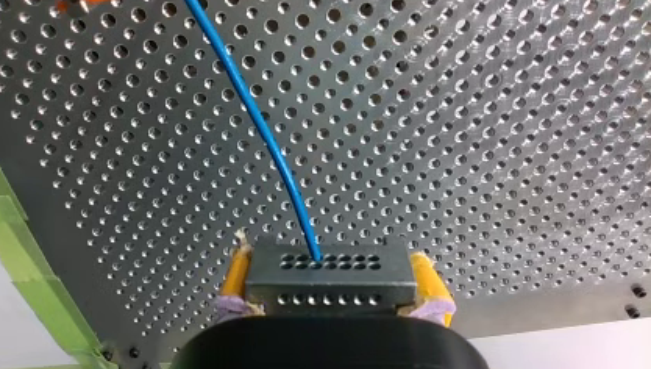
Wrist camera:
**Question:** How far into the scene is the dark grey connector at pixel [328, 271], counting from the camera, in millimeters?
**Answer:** 114 millimetres.

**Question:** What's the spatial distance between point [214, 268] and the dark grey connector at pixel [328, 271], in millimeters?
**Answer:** 327 millimetres.

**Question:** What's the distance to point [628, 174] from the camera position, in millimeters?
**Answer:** 370 millimetres.

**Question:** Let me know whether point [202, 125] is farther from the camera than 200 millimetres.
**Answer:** Yes.

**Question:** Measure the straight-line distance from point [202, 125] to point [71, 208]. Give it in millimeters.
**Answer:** 137 millimetres.

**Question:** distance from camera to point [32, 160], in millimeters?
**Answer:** 353 millimetres.

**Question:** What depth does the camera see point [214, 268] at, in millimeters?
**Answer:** 420 millimetres.

